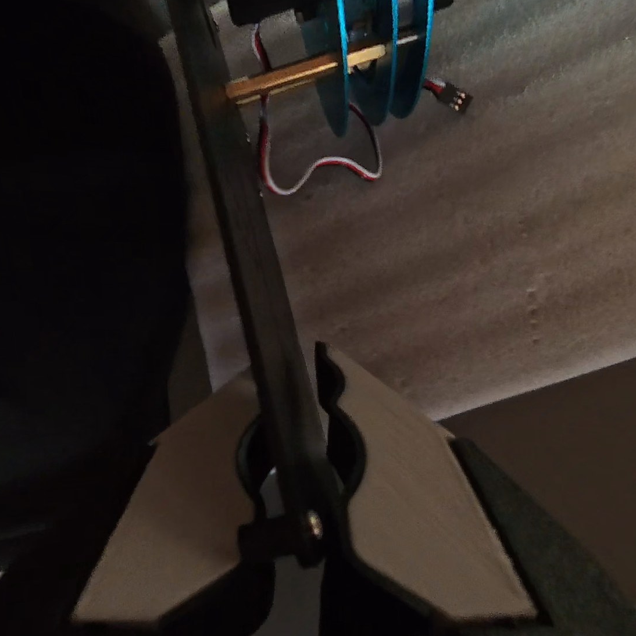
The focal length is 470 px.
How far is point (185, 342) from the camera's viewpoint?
240 millimetres

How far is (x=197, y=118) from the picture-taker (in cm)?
11.2

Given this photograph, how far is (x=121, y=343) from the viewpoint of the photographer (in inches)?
9.11

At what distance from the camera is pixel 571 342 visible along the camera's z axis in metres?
0.185

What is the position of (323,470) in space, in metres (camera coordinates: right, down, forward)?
(0.001, 0.034, 0.098)

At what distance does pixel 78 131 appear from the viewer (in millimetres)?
236

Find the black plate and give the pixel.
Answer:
(233, 177)

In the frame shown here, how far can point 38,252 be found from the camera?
0.212m

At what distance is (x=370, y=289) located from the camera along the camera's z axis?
0.712 feet

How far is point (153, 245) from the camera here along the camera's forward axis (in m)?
0.253
